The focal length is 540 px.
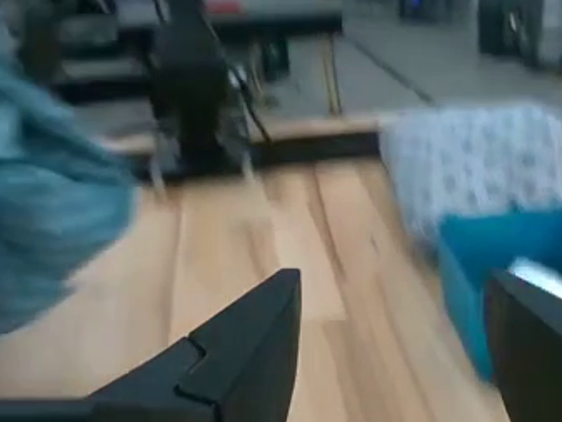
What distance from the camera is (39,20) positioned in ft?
1.01

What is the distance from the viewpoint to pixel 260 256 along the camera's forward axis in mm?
507

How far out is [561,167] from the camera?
1.512ft

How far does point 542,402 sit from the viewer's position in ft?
0.25

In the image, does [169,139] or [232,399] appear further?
[169,139]

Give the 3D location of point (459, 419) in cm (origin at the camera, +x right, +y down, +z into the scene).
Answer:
(10.8, 12.6, 32.0)

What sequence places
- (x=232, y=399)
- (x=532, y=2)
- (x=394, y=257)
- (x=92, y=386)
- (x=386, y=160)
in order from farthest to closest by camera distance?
1. (x=532, y=2)
2. (x=386, y=160)
3. (x=394, y=257)
4. (x=92, y=386)
5. (x=232, y=399)

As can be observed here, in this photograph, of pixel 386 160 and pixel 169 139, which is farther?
pixel 169 139

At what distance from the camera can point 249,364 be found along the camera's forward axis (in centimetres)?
7.1

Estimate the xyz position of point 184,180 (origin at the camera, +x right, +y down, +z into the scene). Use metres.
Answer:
(-0.114, -0.037, 0.675)

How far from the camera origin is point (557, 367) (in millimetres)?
71

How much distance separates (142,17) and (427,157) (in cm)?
69.6

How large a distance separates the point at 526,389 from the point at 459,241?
34.8cm

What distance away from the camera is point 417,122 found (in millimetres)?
605

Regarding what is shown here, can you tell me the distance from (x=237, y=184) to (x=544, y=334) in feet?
1.93

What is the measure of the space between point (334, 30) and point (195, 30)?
1.722 feet

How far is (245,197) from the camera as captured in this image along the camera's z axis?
620 mm

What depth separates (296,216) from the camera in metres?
0.57

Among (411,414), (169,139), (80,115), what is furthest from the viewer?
(80,115)

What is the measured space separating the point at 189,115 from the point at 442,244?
384 millimetres

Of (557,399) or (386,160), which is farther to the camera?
(386,160)

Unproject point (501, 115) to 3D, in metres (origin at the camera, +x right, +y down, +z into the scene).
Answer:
(0.238, -0.103, 0.561)
